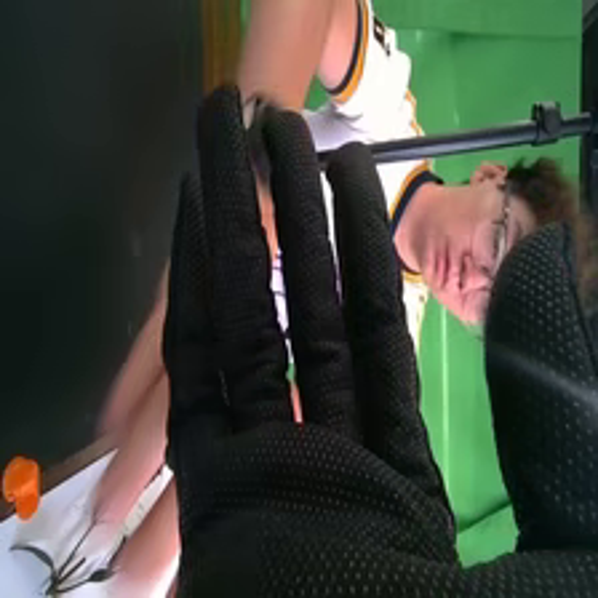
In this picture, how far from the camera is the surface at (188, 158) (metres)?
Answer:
Somewhere near 0.313 metres.
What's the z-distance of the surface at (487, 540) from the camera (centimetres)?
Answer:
112.5 centimetres, roughly.
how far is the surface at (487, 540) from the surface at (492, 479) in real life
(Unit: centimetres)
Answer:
Just about 12.9 centimetres.
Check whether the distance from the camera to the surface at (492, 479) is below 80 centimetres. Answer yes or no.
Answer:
no
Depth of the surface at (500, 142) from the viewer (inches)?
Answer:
I'd say 15.3 inches.
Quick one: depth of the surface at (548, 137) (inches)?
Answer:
It's 14.7 inches away.
